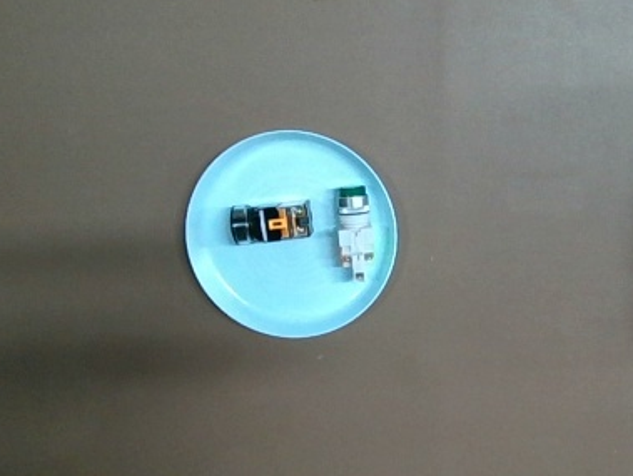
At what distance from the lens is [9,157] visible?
23.53 inches

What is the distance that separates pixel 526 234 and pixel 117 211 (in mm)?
370

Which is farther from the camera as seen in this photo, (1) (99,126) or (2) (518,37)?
(1) (99,126)

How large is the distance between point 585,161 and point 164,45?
1.238 feet

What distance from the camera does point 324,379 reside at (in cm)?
61.7

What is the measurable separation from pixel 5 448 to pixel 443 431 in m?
0.432

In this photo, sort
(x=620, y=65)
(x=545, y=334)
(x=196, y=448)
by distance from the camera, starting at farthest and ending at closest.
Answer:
(x=196, y=448)
(x=545, y=334)
(x=620, y=65)

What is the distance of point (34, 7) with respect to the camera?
573 millimetres

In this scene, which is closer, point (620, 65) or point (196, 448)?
point (620, 65)

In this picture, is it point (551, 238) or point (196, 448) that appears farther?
point (196, 448)

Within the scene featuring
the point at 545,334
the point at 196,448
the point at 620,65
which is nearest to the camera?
the point at 620,65

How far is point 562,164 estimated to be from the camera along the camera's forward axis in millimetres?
564

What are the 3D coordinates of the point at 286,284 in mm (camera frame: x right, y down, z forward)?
(-26, 44, 599)

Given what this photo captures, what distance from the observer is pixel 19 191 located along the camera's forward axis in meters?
0.603

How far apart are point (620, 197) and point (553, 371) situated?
0.576 ft

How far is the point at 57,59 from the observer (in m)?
0.579

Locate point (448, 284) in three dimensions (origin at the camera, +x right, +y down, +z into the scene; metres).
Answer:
(0.123, 0.044, 0.592)

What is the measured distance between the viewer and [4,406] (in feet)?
2.112

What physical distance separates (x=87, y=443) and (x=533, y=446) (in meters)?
0.442

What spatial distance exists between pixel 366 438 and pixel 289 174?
0.267m

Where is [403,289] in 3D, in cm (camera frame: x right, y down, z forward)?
(8.1, 4.8, 59.6)

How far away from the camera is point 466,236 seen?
58.2 cm

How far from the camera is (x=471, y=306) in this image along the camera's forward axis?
59.4 cm
